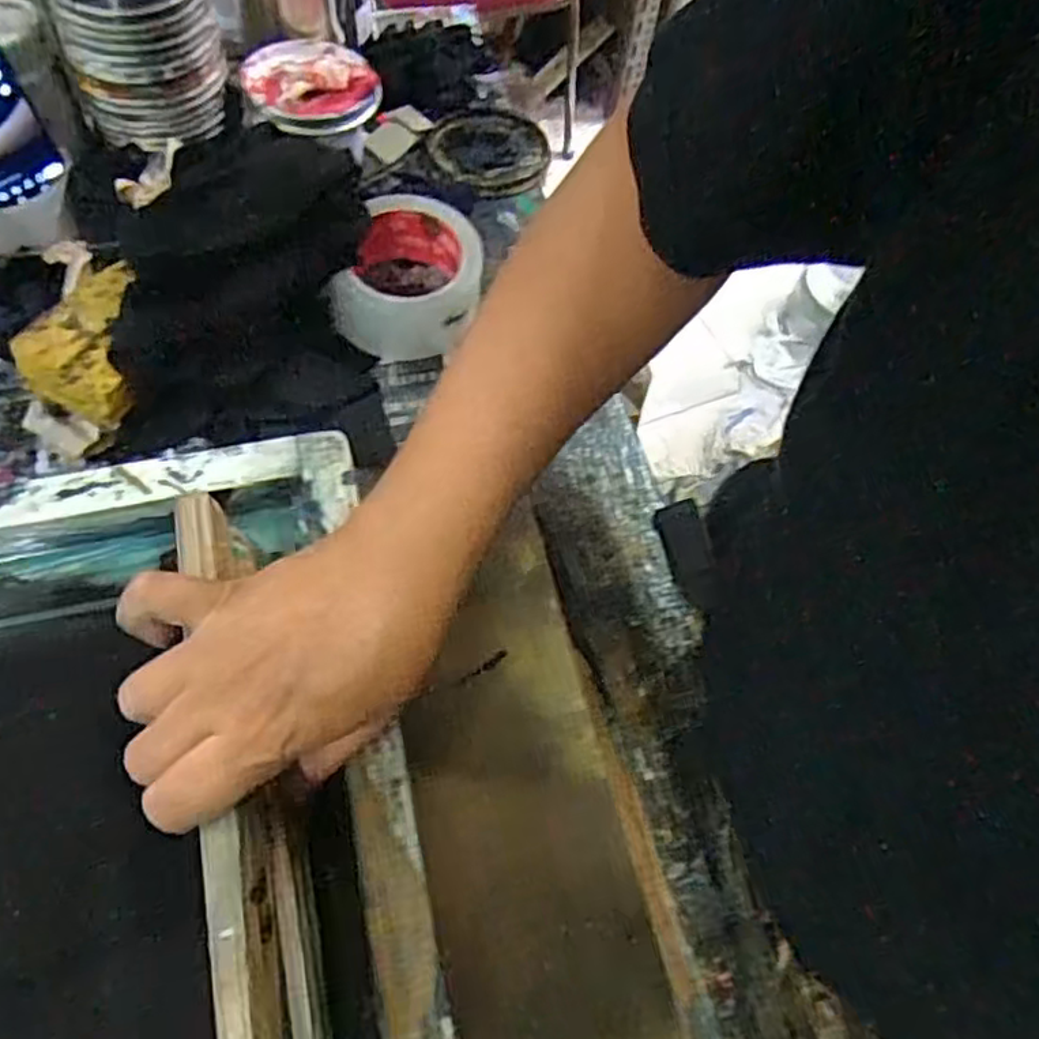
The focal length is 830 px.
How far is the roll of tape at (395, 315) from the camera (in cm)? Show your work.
Endpoints: (405, 194), (405, 362)
Actual size ~ 11.2 cm
Apparent size = 362 - 194 = 168 px
Depth = focal length * actual size / apparent size = 830 * 11.2 / 168 = 55.3 cm
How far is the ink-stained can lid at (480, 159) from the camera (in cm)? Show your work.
Endpoints: (425, 153), (552, 153)
Actual size ~ 10.2 cm
Apparent size = 552 - 425 = 127 px
Depth = focal length * actual size / apparent size = 830 * 10.2 / 127 = 66.7 cm
